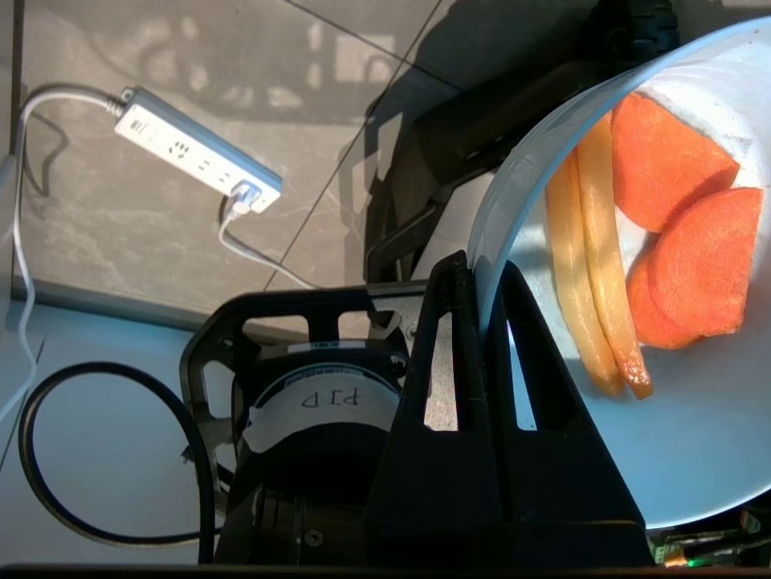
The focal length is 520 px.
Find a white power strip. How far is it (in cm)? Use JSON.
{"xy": [152, 125], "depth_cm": 63.4}
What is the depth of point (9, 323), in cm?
81.6
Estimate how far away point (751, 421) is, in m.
0.146
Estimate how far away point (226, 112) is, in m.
0.663
